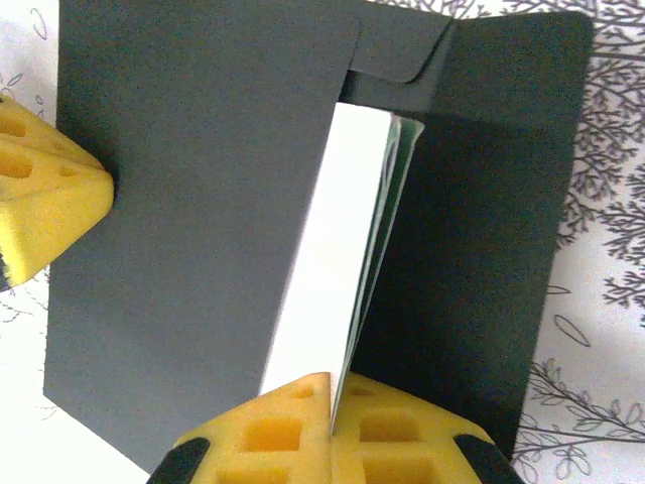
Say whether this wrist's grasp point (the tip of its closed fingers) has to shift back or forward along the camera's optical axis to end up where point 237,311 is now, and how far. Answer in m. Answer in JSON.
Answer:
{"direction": "forward", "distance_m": 0.025}

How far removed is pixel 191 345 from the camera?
128mm

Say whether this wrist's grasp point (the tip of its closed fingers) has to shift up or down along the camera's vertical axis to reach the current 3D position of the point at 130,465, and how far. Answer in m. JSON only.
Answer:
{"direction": "down", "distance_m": 0.057}

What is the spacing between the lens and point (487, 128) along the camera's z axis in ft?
0.27

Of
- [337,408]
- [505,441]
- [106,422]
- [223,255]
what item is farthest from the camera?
[106,422]

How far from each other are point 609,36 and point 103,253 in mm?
154

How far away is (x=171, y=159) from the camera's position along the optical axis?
0.12 meters

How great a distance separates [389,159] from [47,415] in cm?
20.0

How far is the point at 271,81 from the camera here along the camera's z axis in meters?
0.10

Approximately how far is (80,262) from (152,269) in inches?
1.48

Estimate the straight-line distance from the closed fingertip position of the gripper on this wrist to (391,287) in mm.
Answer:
29

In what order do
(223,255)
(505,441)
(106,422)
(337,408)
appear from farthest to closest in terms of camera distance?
(106,422)
(223,255)
(505,441)
(337,408)

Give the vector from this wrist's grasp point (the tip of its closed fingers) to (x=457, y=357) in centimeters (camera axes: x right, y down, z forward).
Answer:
(2.9, -0.9, -0.3)

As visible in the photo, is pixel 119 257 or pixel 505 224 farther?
pixel 119 257

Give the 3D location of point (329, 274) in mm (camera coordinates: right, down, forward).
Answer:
(1, 7, 81)

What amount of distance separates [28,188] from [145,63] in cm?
4.8

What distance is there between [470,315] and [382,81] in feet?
0.19

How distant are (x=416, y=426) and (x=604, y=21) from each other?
0.08 meters

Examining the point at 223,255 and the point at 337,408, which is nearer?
the point at 337,408

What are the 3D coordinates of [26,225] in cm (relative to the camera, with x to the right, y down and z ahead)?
(-8.0, -0.4, 10.4)

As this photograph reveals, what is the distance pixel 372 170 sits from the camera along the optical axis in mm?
73

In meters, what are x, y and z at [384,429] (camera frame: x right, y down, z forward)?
(0.011, 0.034, 0.071)

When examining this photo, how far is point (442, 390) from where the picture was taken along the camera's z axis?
9.3 cm

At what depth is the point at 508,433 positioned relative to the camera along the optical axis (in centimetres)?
9.1

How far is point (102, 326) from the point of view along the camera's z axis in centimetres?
14.6

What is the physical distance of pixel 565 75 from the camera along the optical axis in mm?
76

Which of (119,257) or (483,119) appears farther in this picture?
(119,257)
